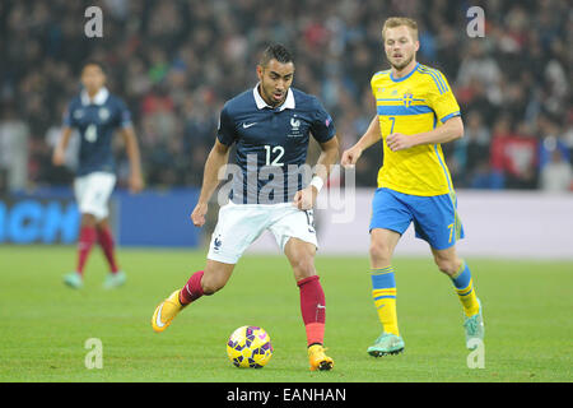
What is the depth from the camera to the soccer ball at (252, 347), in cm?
1387.9
